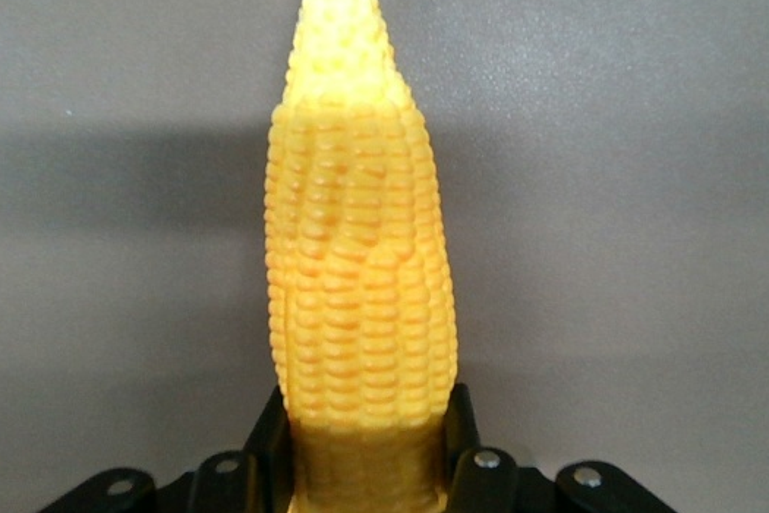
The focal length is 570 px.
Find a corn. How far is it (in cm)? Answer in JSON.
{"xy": [362, 305], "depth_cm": 12.5}
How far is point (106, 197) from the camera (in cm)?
16.1
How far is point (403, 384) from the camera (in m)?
0.128
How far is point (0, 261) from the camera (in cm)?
16.3
